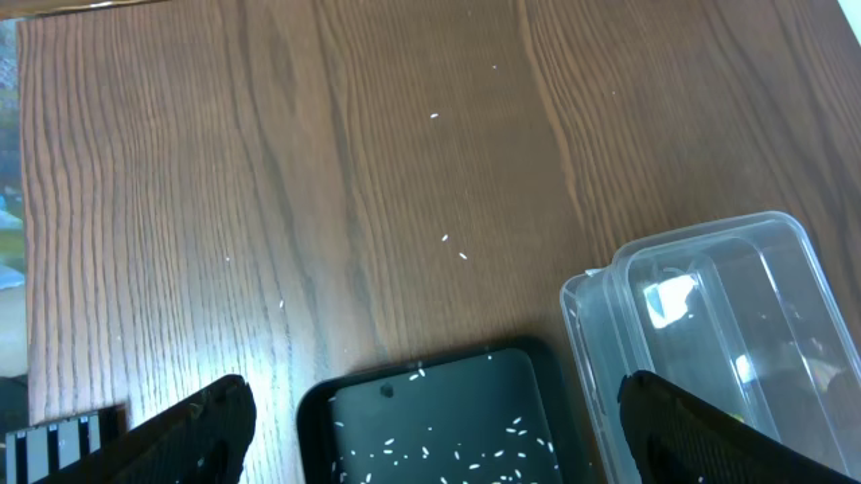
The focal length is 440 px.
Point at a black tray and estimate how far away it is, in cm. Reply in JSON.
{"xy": [405, 422], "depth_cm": 32.7}
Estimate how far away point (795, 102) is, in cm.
41.7
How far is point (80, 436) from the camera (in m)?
0.292
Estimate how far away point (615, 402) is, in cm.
32.9
